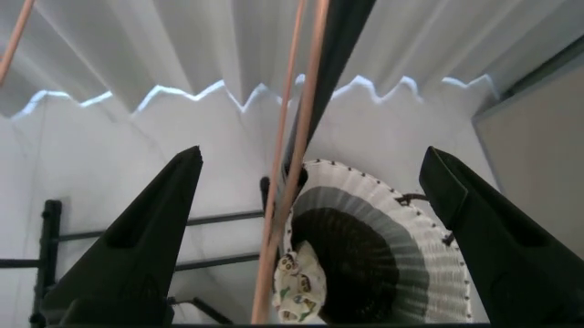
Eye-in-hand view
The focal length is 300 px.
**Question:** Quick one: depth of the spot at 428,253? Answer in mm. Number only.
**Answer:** 741

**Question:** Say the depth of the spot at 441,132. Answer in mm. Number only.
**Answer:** 1247

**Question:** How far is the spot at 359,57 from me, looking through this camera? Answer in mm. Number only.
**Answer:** 1059

